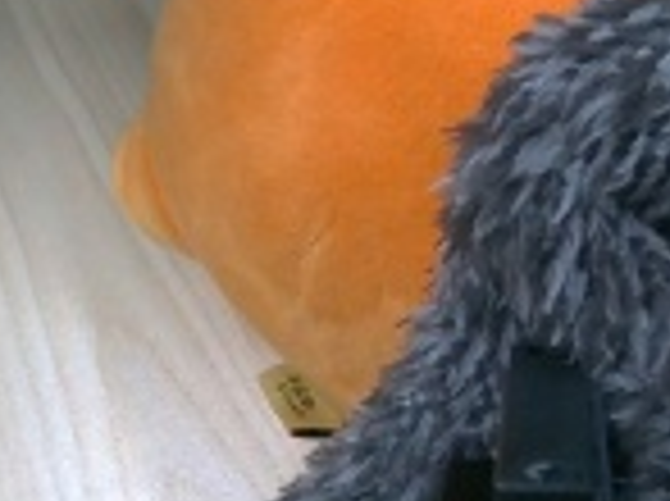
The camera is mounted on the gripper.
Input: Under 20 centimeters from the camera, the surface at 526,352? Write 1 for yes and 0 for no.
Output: 1
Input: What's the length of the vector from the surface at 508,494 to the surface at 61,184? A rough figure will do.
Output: 0.18 meters
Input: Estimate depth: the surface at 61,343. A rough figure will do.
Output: 0.21 meters
